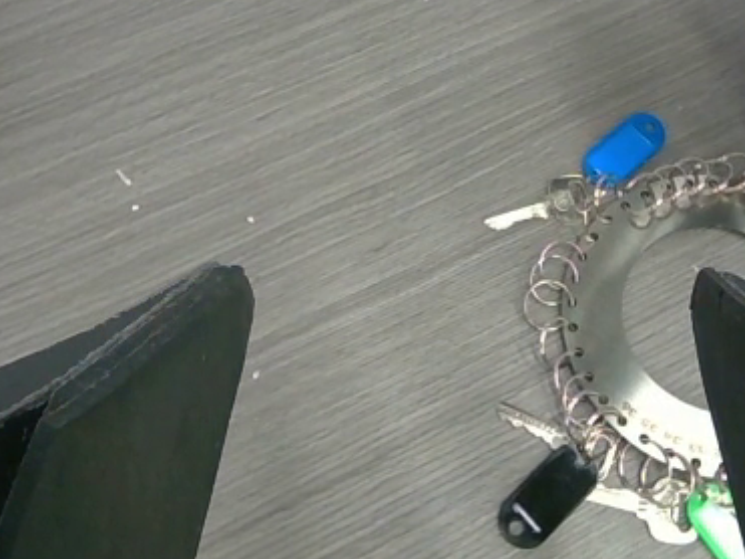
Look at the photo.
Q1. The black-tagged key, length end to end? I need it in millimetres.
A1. 44 mm

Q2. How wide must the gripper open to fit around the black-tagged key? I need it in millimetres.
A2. 22 mm

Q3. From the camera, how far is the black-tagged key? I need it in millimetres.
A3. 319 mm

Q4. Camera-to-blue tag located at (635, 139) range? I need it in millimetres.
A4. 385 mm

